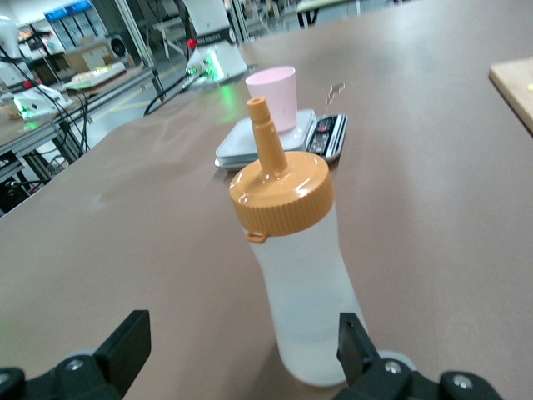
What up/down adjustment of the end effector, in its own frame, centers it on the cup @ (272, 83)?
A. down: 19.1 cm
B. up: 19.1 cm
B.
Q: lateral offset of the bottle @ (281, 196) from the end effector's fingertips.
Right: 1.7 cm.
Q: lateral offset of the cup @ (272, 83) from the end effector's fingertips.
Right: 2.0 cm.
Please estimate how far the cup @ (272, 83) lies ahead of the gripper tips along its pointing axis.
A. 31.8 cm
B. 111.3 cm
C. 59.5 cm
A.
